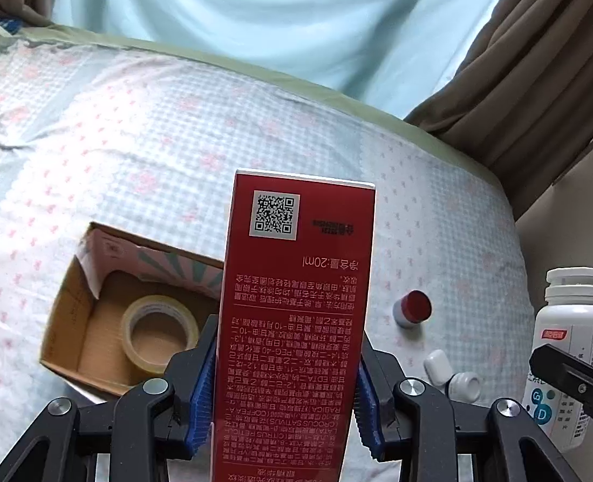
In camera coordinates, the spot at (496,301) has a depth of 61.3 cm.
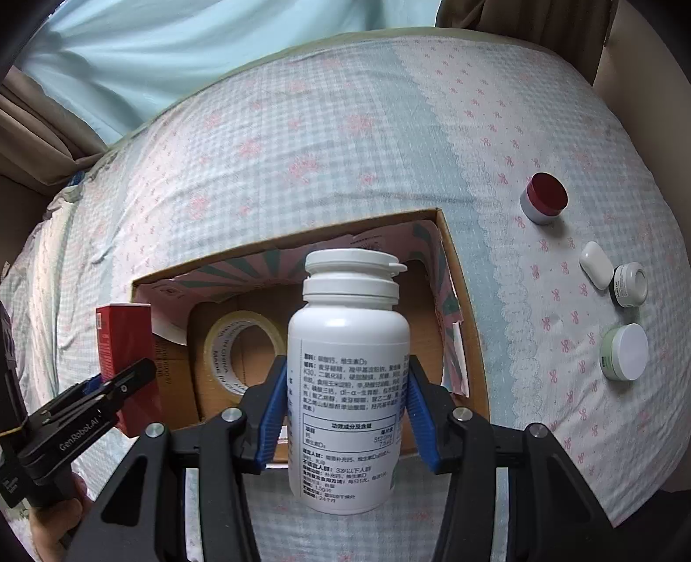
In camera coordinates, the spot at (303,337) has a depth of 9.0 cm.
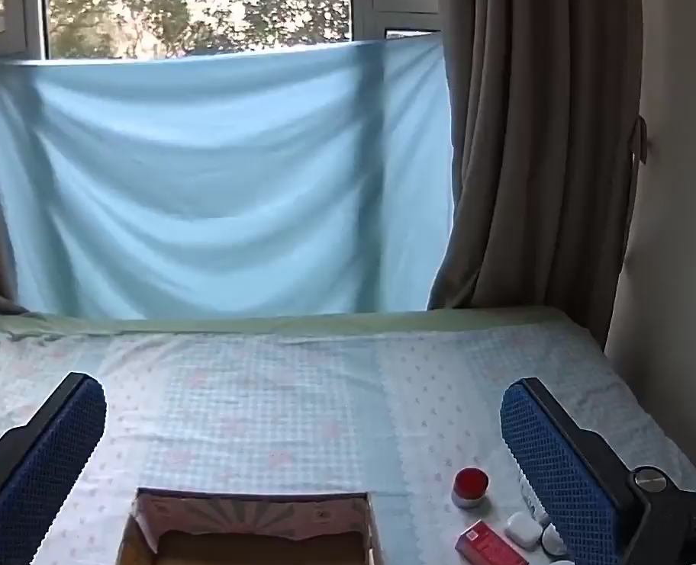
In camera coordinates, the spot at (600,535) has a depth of 7.2 cm.
